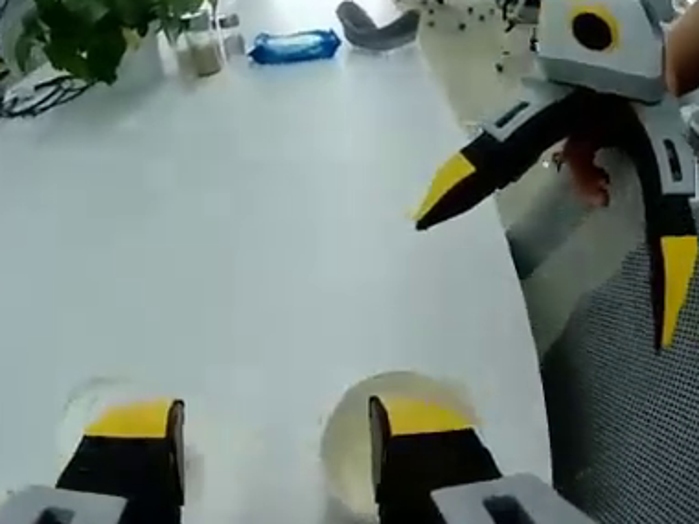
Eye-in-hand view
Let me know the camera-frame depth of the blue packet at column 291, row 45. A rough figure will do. Maybe 66 centimetres.
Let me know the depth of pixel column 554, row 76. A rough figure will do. Maybe 20 centimetres.
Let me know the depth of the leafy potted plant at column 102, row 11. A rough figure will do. Maybe 42 centimetres.
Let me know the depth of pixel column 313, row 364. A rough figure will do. Maybe 28 centimetres.
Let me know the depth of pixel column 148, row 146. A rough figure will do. Maybe 48 centimetres.
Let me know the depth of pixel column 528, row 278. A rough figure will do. Maybe 35 centimetres.
